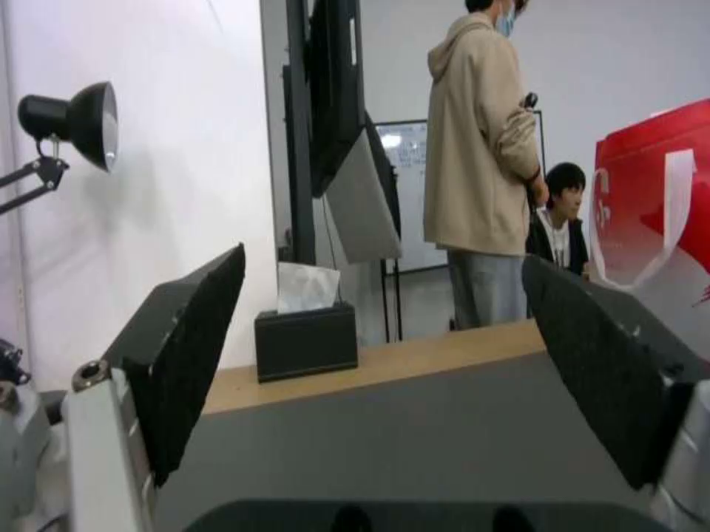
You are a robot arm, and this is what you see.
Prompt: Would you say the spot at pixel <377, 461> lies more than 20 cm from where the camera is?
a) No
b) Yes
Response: b

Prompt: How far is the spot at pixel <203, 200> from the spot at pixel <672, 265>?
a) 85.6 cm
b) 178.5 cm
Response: a

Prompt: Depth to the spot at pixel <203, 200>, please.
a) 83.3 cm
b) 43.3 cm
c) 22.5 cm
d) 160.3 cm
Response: a

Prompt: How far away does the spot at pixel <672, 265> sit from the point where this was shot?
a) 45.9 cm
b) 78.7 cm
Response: a

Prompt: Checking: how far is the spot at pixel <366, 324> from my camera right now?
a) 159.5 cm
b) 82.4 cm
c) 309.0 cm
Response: c

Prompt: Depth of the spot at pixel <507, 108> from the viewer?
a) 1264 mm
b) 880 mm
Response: a

